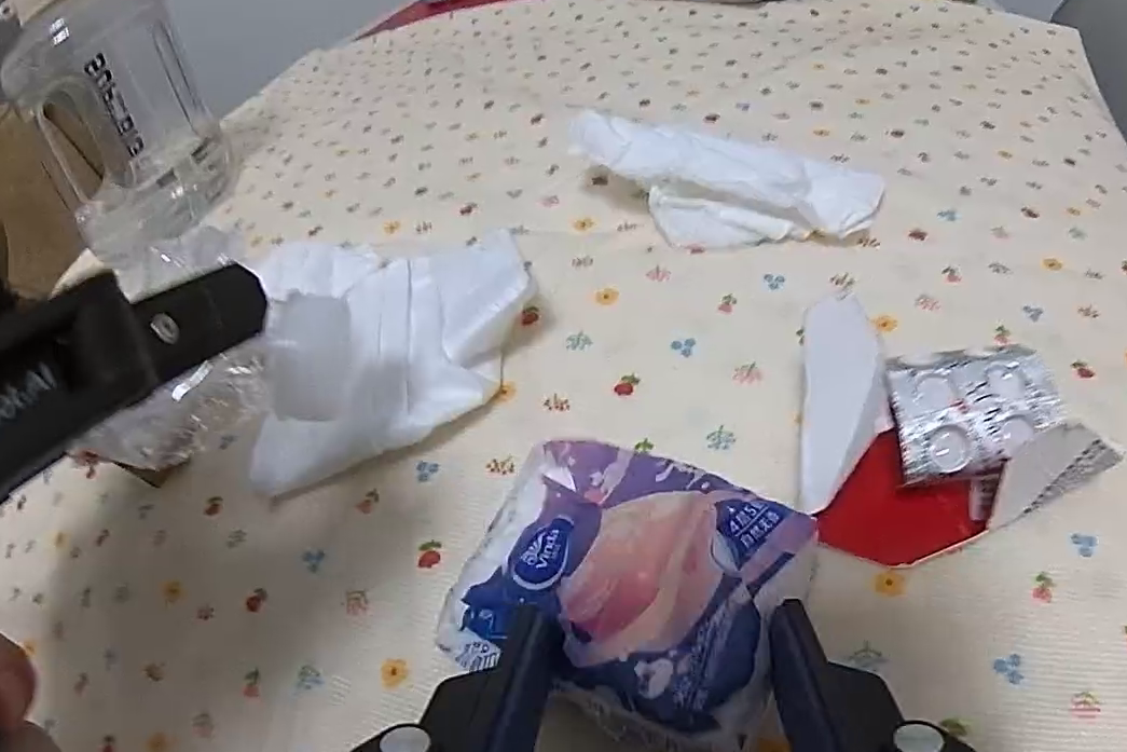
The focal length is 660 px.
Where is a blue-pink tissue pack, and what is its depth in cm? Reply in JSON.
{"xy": [664, 566], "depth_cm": 11.9}
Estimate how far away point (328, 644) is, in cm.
14.8
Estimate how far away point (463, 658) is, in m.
0.124
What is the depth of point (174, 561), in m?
0.168
